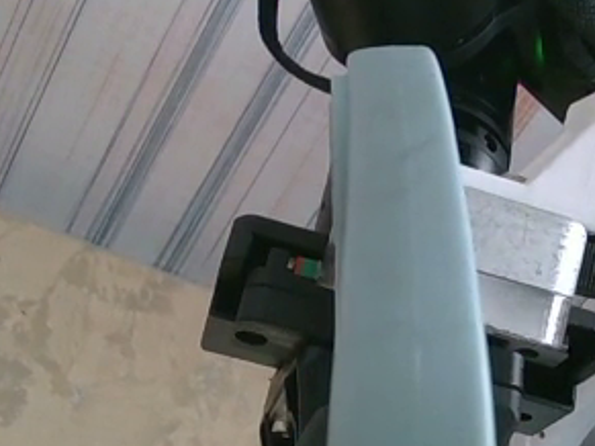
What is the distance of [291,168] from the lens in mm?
799

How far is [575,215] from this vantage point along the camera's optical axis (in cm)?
14.4

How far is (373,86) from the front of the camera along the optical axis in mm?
89

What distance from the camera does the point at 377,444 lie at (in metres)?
0.064

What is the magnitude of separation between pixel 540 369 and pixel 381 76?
0.143 m

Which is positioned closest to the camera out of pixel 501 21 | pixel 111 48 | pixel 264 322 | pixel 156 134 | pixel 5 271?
pixel 264 322

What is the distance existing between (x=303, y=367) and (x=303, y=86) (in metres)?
0.583

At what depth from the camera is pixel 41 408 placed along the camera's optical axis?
1.937ft

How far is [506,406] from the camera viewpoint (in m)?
0.191

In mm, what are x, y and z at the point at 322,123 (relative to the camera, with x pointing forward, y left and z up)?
(773, -25, 97)

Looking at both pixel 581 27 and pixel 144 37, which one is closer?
pixel 581 27

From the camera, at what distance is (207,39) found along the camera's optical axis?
0.722m

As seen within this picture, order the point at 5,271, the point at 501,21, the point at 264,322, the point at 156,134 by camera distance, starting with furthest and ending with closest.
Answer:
1. the point at 156,134
2. the point at 5,271
3. the point at 501,21
4. the point at 264,322

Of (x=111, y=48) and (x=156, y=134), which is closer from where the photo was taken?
(x=111, y=48)

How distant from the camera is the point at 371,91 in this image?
0.088m

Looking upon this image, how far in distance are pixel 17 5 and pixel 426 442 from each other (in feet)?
2.335

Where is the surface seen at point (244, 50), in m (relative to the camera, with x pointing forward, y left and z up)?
(0.730, 0.047, 0.159)

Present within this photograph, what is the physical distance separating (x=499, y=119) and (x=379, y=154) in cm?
17.4

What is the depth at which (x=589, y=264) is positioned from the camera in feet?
0.478

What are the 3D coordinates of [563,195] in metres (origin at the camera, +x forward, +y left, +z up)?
(0.144, -0.049, 0.005)

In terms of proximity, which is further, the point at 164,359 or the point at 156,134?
the point at 156,134

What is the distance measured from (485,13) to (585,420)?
37.3 cm
